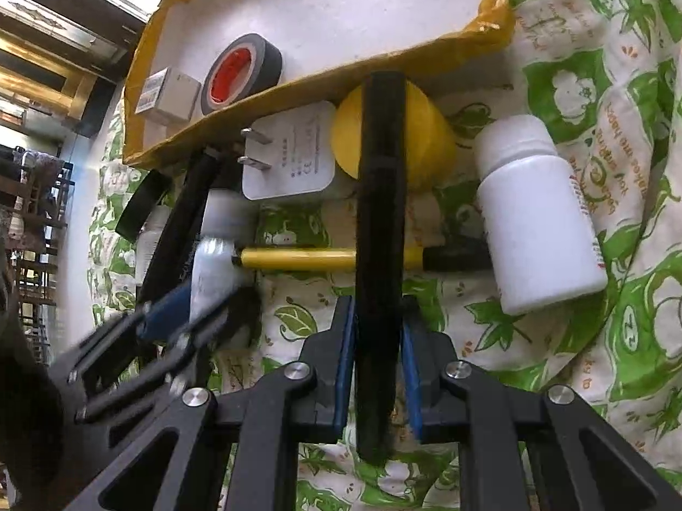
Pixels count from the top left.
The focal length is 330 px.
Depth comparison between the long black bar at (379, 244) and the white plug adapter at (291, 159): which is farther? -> the white plug adapter
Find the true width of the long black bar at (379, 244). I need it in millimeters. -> 15 millimeters wide.
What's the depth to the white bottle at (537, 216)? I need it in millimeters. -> Roughly 87 millimeters.
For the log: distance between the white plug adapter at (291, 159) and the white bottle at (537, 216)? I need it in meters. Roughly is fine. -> ~0.10 meters
